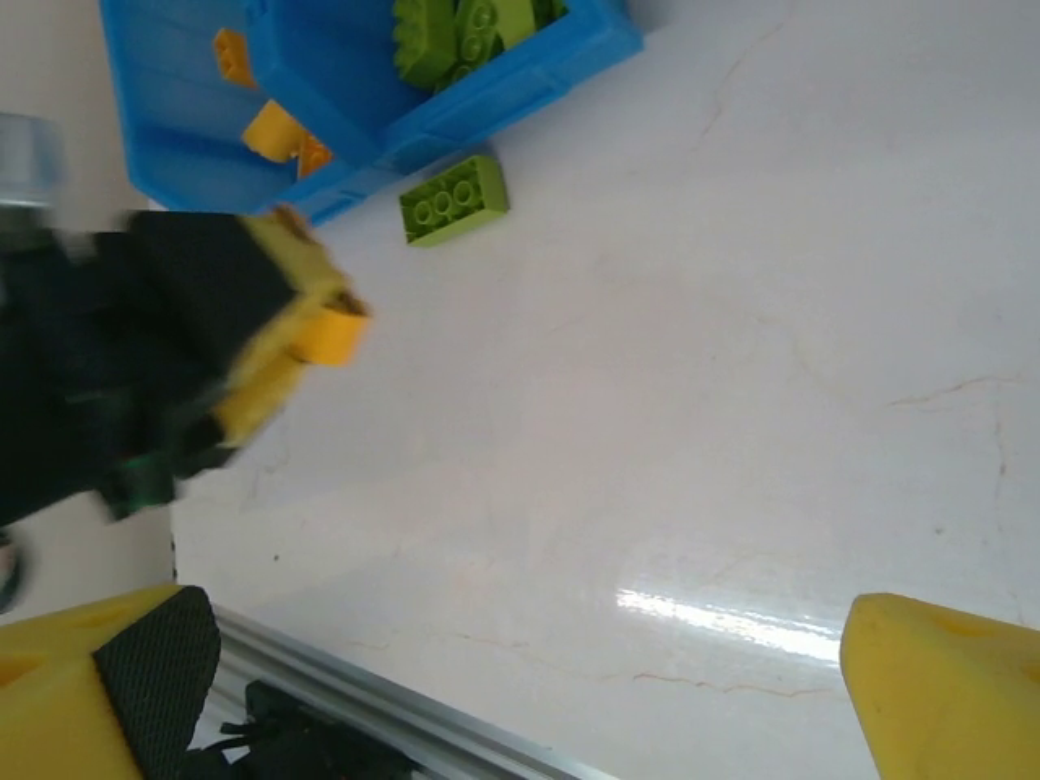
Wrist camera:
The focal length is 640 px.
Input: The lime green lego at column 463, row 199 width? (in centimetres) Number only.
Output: 3.6
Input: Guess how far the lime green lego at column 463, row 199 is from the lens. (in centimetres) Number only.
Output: 36.3
